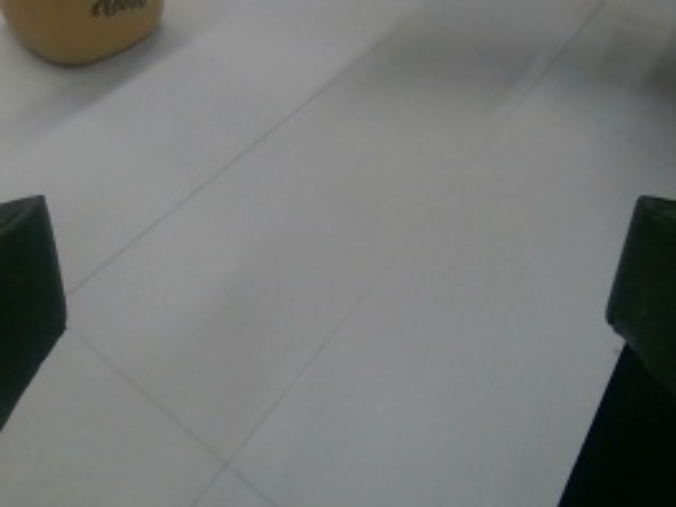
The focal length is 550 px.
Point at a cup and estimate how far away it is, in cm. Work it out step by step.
Pixel: (79, 6)
Opposite edges: (3, 13), (160, 13)
Apparent span = 160 − 3 = 157 px
Actual span ≈ 7.7 cm
Depth = focal length × actual span / apparent span = 550 × 7.7 / 157 = 27.0 cm
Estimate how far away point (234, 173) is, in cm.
27.0
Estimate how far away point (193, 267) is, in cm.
23.8
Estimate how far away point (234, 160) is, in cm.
27.4
